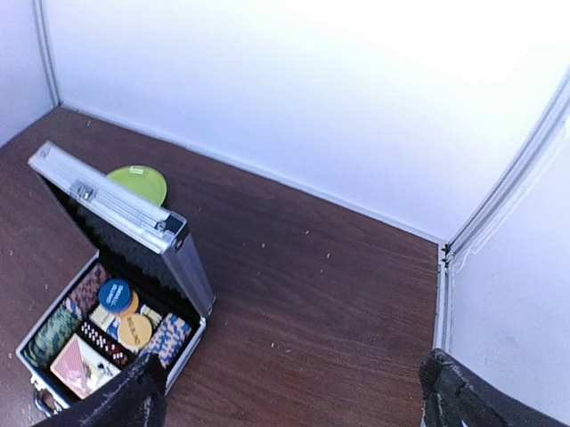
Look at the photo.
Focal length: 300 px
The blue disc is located 35.9 cm from the end effector's fingertips.
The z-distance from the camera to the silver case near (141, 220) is 20.7 cm.
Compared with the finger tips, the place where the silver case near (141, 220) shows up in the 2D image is higher.
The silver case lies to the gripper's left.
